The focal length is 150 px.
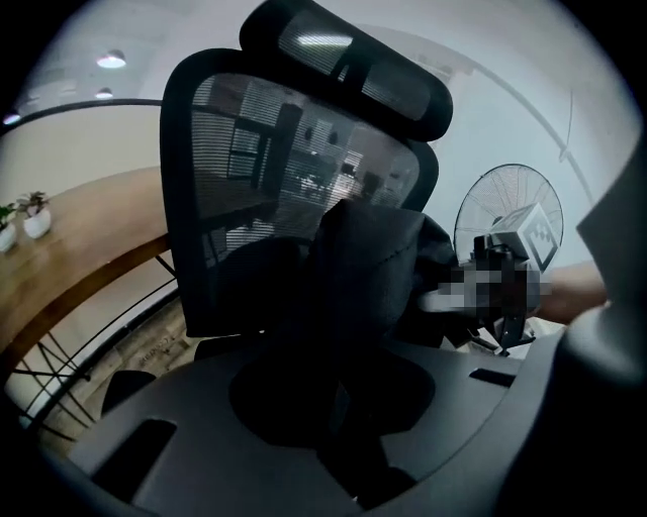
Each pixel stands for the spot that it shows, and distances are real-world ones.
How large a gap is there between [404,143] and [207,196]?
0.377 meters

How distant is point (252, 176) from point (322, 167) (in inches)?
4.50

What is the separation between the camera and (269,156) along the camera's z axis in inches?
7.69

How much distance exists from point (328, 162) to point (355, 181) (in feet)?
0.207

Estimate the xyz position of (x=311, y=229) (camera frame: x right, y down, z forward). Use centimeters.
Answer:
(-2.3, -5.1, 27.2)

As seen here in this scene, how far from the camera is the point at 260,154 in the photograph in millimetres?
189

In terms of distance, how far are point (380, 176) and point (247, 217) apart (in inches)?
10.29

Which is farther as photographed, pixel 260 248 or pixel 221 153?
pixel 260 248

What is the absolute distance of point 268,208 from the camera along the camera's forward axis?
22.9 cm

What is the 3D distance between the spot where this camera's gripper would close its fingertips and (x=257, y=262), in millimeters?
199

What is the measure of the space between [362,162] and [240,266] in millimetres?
290

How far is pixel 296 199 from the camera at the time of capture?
0.789ft

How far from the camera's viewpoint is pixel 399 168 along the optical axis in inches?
11.06

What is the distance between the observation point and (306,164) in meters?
0.222

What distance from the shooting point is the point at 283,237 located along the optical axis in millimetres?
258

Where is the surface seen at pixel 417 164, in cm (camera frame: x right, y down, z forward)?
(21.2, -21.5, 28.6)

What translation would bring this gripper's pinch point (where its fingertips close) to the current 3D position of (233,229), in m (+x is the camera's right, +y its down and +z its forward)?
(-0.152, -0.098, 0.108)

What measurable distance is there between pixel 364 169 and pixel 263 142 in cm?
18.1

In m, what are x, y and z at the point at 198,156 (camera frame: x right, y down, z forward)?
(-0.174, -0.141, 0.152)

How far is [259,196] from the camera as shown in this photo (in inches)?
8.46

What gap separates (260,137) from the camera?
0.583 ft

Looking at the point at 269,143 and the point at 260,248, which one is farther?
the point at 260,248

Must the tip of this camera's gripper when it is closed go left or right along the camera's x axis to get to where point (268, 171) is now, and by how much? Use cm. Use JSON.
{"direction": "left", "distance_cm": 9.2}
